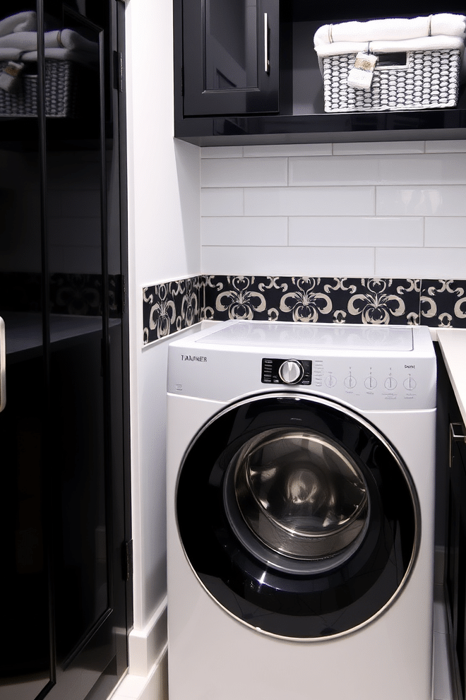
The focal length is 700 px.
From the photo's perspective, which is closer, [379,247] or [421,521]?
[421,521]

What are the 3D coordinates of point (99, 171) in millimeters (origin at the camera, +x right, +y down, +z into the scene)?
(-312, -418, 1616)

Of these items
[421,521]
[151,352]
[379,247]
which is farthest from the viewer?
[379,247]

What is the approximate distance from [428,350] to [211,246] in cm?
101

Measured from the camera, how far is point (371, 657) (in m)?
1.69

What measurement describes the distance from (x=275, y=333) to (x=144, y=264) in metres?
0.42

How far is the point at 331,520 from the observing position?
175 cm

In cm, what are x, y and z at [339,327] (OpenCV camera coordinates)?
(33, -7, 218)

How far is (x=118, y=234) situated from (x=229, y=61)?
70 cm

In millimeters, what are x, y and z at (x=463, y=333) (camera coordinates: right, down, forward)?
(722, -55, 2181)

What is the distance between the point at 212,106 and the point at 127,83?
0.39 metres

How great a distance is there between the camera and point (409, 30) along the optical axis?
183 cm

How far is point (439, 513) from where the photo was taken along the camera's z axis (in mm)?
2429

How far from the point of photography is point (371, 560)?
1.65m

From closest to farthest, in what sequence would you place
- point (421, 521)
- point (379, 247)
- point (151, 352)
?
point (421, 521), point (151, 352), point (379, 247)

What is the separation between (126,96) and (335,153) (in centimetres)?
84

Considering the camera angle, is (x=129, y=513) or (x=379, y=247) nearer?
(x=129, y=513)

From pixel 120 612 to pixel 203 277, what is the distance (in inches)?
44.2

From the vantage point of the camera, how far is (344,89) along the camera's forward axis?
195 centimetres

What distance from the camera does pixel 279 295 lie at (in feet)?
7.88

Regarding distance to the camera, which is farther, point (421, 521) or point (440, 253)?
point (440, 253)

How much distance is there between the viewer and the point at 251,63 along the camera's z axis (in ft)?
6.63

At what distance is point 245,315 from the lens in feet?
8.01
